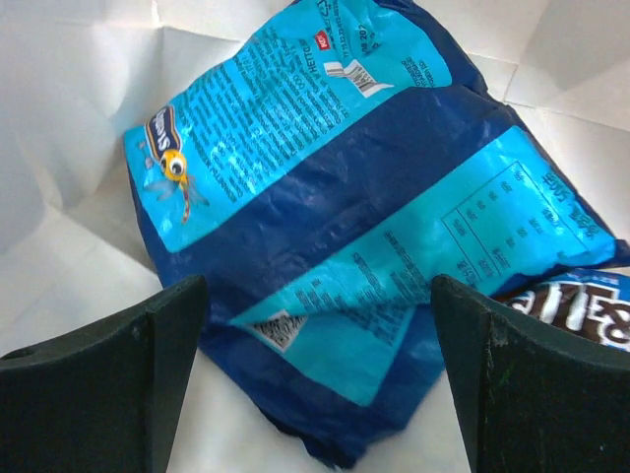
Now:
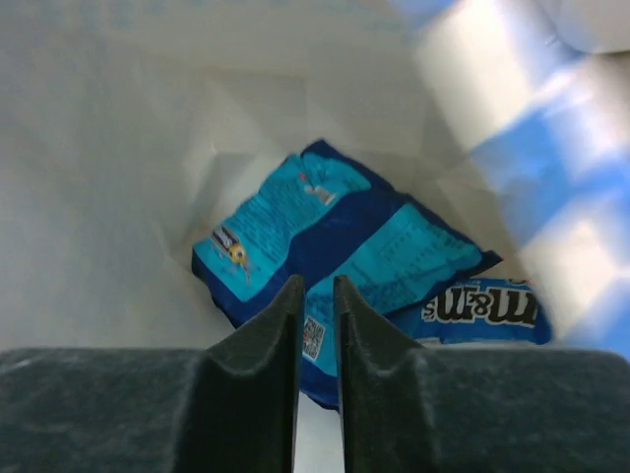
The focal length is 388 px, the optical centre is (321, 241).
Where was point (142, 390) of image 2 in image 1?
on the gripper
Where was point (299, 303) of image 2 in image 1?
on the gripper
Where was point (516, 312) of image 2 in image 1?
out of view
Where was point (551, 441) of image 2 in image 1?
on the gripper
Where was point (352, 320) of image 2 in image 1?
on the gripper
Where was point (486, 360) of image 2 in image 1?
on the gripper
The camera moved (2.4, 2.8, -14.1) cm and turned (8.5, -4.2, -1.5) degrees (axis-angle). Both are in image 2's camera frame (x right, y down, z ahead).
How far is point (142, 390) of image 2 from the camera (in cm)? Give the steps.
Match in image 1: it moves with the camera, so can't triangulate
Depth ≈ 3.2 cm
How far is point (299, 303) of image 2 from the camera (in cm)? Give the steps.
Match in image 1: it moves with the camera, so can't triangulate
Depth ≈ 11.7 cm
